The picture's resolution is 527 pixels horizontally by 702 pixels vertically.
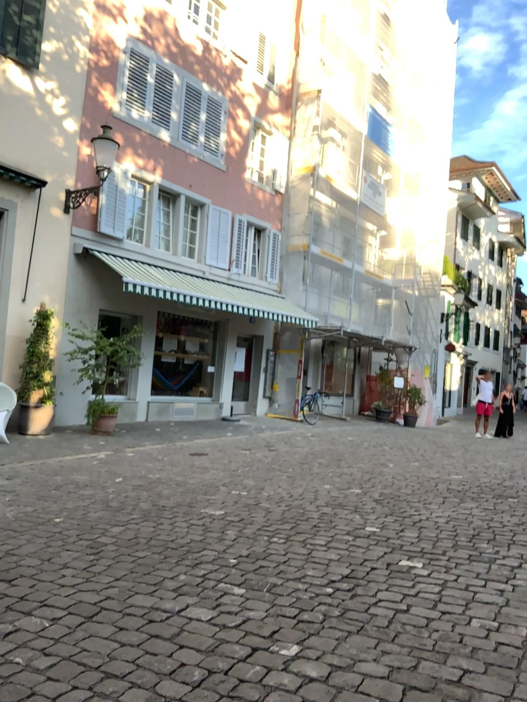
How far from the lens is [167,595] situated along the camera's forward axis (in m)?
3.18

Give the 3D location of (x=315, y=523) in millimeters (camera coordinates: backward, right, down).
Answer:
(-4570, 415, 1408)

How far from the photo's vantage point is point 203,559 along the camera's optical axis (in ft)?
12.3

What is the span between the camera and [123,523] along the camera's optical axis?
175 inches

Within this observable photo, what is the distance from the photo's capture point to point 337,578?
3.44m

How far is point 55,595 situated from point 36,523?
52.6 inches

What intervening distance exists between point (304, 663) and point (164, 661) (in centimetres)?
59

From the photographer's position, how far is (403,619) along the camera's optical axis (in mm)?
2875

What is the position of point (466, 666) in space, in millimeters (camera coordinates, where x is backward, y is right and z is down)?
(-2393, 834, 1320)

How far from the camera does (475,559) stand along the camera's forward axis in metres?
3.85

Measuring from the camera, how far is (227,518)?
4664mm

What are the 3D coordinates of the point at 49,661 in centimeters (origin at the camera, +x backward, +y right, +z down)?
(-248, -90, 134)

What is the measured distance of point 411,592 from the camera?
3248mm

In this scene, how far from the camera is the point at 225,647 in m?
2.58
